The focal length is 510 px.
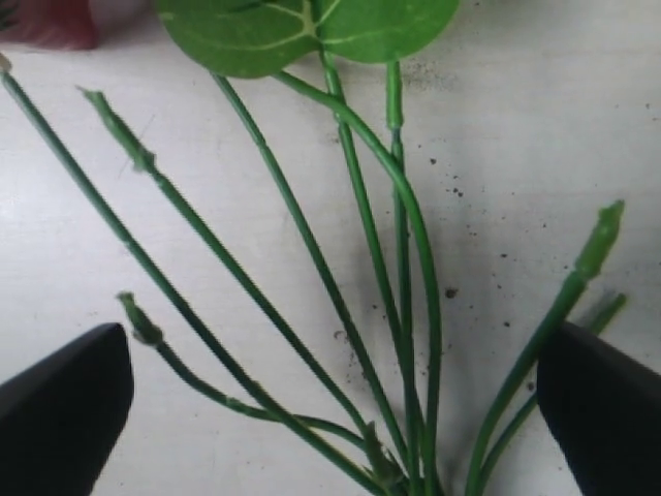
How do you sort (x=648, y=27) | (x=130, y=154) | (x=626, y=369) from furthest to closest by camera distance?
1. (x=130, y=154)
2. (x=648, y=27)
3. (x=626, y=369)

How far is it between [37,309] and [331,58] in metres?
0.145

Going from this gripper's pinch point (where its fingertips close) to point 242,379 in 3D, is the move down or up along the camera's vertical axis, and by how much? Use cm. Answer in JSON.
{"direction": "down", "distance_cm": 2.4}

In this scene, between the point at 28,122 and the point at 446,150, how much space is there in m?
0.143

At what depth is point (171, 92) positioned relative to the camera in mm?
172

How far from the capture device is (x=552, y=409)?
0.370ft

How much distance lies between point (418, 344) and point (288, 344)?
4.6 cm

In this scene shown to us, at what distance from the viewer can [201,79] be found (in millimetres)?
170

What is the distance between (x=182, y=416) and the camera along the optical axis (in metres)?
0.192

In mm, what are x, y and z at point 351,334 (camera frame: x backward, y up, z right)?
(-180, -38, 8)

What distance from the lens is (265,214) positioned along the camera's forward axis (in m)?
0.176

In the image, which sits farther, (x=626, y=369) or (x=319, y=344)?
(x=319, y=344)

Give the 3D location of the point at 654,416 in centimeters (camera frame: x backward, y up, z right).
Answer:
(-8.1, -3.0, 5.1)

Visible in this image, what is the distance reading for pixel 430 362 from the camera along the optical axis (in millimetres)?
171

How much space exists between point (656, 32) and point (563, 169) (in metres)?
0.048

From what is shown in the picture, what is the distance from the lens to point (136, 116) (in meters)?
0.174

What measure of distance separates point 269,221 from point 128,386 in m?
0.075

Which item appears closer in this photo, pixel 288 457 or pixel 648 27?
pixel 648 27

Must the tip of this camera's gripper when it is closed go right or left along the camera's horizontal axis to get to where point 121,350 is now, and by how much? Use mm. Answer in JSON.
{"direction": "left", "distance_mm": 48}

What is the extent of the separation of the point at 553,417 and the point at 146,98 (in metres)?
0.152

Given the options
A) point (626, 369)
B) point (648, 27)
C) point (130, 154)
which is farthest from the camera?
point (130, 154)

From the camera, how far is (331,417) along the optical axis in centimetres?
18.7

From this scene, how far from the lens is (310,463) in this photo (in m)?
0.191

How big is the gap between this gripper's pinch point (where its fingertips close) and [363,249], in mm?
61

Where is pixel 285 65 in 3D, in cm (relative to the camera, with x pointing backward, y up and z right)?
(-11.6, 3.7, -1.0)

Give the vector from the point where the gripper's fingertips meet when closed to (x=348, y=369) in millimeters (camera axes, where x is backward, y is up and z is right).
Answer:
(-63, -19, 6)

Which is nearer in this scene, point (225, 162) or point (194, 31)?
point (194, 31)
